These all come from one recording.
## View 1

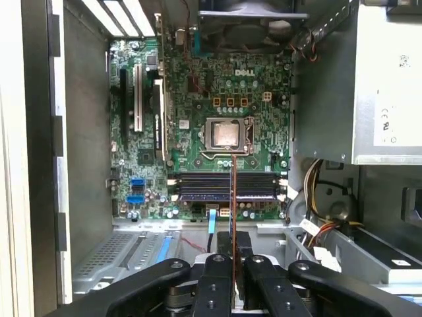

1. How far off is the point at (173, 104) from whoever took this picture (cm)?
around 33.1 cm
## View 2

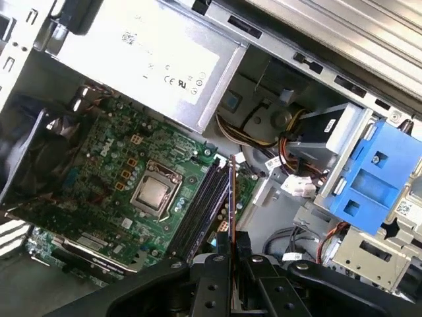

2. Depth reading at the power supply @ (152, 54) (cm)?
around 20.3 cm
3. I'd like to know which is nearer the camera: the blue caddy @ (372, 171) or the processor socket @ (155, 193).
the blue caddy
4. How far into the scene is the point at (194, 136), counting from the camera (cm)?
around 35.7 cm
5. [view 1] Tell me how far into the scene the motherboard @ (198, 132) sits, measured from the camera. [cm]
around 35.5 cm
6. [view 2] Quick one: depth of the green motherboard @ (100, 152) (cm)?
around 35.0 cm
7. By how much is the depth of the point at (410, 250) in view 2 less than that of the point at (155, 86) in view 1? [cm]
7.4 cm
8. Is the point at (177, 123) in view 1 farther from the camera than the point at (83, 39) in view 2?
yep
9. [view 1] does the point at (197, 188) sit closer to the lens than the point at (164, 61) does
nope
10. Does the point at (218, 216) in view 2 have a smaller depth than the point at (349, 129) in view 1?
nope
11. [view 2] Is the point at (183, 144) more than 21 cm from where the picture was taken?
yep
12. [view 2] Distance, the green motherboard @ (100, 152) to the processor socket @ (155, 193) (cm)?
around 9.3 cm
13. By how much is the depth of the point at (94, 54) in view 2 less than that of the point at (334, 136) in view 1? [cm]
4.7 cm
